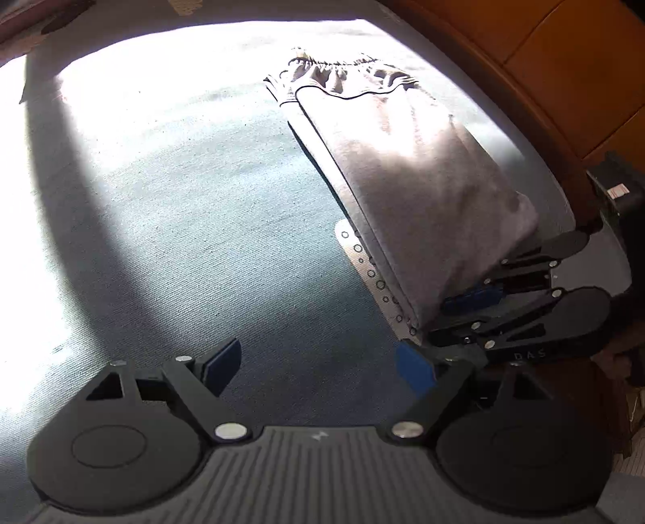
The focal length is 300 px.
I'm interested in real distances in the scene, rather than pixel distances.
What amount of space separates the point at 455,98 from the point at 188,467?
60.4cm

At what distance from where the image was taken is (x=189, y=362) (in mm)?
101

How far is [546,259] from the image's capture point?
0.669ft

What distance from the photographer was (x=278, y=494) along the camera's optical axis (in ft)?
0.140

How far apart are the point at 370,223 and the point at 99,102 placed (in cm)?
34.9

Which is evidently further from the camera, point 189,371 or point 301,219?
point 301,219

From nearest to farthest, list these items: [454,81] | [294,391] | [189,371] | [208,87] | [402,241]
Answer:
[189,371] → [294,391] → [402,241] → [208,87] → [454,81]

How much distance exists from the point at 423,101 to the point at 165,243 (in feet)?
1.112

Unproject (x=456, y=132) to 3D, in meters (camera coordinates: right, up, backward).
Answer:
(0.170, 0.173, -0.315)

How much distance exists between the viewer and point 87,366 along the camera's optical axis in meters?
0.174

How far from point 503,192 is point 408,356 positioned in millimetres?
297

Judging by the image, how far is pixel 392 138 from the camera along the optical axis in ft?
0.957

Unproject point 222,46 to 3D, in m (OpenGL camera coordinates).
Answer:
(-0.138, 0.329, -0.332)

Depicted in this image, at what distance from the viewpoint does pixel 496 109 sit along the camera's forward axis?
1.623 feet

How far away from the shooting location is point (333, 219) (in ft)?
0.907

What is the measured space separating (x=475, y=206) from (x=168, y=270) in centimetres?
30.3

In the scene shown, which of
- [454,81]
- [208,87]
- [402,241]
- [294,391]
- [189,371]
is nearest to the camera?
[189,371]

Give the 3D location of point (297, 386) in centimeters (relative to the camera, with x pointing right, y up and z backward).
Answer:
(-1.5, -8.5, -21.7)

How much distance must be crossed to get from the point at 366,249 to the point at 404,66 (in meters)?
0.399

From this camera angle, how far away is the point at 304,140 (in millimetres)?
283

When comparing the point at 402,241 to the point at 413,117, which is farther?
the point at 413,117

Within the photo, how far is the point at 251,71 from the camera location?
323 mm

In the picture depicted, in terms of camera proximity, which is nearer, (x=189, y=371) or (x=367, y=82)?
(x=189, y=371)
